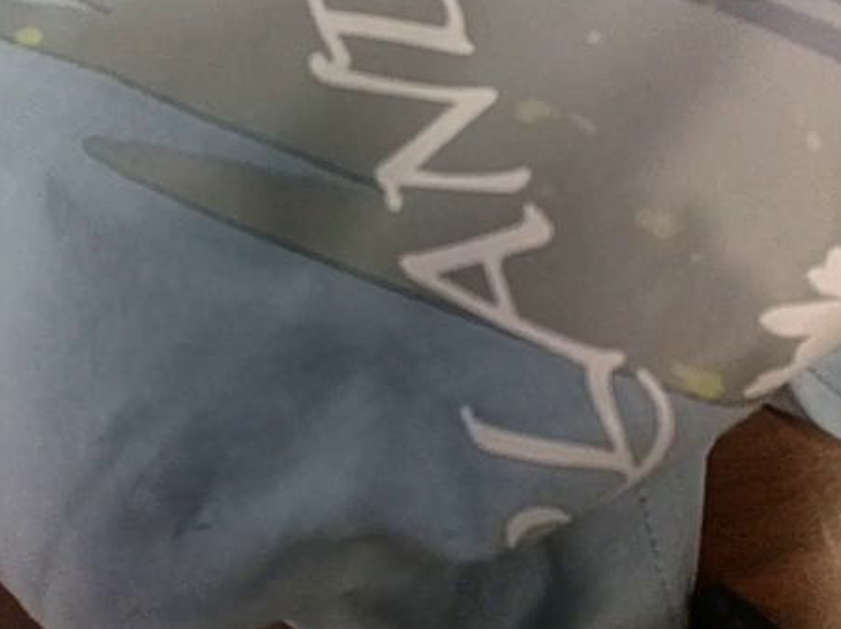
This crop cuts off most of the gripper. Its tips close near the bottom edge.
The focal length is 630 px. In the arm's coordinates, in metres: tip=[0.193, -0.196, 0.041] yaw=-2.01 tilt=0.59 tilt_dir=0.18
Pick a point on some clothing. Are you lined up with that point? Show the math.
Clothing: pixel (324, 238)
Spot straight below the gripper: (440, 626)
Gap right in the image ≈ 0.002 m
Gap up in the image ≈ 0.057 m
Image right, in the arm's axes = (cos(yaw), sin(yaw)) = (cos(-2.01), sin(-2.01)) = (-0.425, -0.905)
Image up, in the arm's axes = (-sin(yaw), cos(yaw)) = (0.905, -0.425)
Move = gap right × image right + gap up × image up = 0.002 × (-0.425, -0.905) + 0.057 × (0.905, -0.425) = (0.051, -0.026) m
Goal = tip + move = (0.193, -0.196) + (0.051, -0.026) = (0.244, -0.222) m
Length of the move = √(0.051² + (-0.026)²) = 0.057 m
Lined up (within 0.02 m)? 0.057 ≥ 0.02, so no
